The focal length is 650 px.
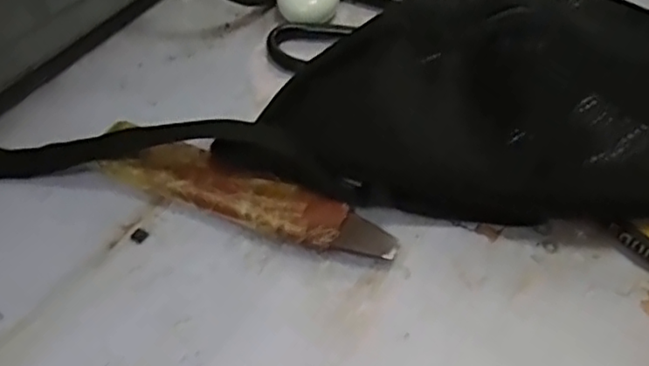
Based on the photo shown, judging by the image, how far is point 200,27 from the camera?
48.9 cm

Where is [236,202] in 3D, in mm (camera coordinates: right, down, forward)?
(-48, 10, 351)

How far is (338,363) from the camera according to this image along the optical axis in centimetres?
30.9

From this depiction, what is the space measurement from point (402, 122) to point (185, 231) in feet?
0.451

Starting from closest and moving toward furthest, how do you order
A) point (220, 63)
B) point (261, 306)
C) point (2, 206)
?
point (261, 306), point (2, 206), point (220, 63)

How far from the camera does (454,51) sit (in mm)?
365

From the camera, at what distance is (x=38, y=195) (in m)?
0.369

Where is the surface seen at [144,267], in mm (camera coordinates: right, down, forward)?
(-96, 45, 346)

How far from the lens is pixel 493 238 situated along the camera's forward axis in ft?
1.181

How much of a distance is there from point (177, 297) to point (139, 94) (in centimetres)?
15.7

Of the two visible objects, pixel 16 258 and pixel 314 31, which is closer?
pixel 16 258

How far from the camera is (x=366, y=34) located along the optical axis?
37.8cm

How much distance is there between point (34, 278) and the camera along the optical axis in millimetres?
339

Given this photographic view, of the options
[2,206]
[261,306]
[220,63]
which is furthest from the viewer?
[220,63]

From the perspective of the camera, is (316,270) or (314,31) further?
(314,31)

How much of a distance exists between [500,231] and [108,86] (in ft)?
0.876

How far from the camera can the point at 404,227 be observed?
1.192 ft

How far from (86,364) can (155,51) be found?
241 millimetres

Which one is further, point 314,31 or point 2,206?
point 314,31

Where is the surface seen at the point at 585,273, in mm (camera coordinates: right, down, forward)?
(139, 48, 344)

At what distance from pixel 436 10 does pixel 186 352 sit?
8.95 inches

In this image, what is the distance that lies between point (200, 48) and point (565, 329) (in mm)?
309

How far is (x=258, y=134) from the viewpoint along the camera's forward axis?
359 mm
